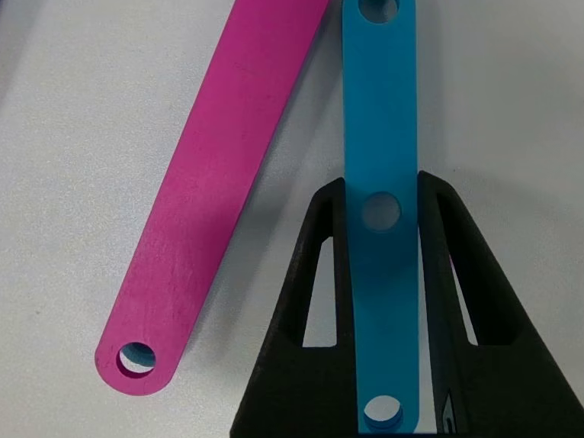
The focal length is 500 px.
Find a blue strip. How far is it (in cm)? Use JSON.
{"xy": [378, 43], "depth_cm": 12.1}
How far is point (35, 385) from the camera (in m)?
0.134
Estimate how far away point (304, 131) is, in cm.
13.1
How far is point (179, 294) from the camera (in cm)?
12.0
